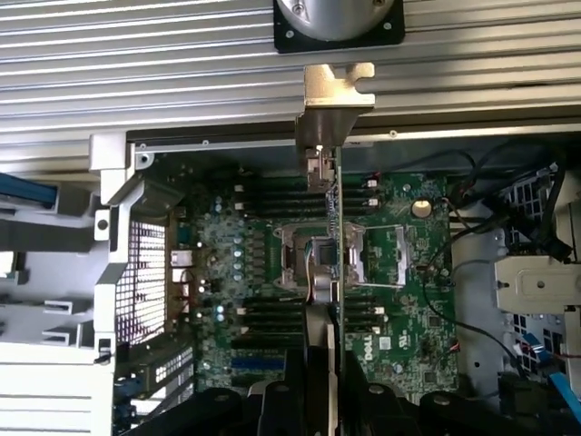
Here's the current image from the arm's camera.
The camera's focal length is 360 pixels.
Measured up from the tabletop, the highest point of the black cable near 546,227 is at 10.9 centimeters.
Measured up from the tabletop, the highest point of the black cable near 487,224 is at 6.2 centimeters.
